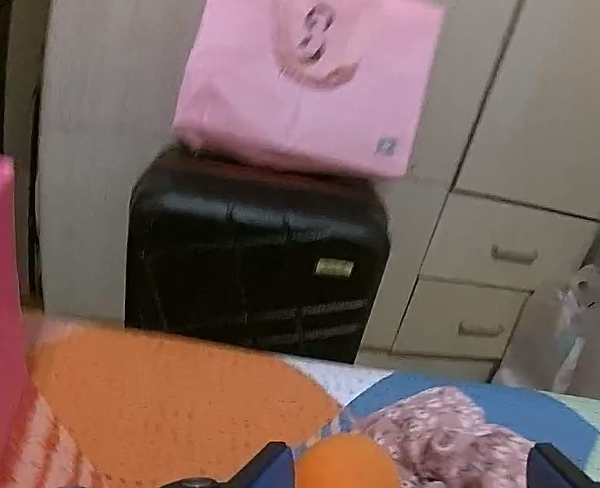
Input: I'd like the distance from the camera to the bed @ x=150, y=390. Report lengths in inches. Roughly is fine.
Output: ~10 in
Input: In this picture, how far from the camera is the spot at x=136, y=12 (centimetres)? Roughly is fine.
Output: ~77 cm
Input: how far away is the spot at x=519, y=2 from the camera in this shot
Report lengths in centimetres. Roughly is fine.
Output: ~80 cm
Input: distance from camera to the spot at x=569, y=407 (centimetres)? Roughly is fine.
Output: ~31 cm
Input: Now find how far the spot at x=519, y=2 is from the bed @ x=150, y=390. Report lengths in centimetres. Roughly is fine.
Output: ~80 cm
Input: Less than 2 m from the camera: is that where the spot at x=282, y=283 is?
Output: Yes
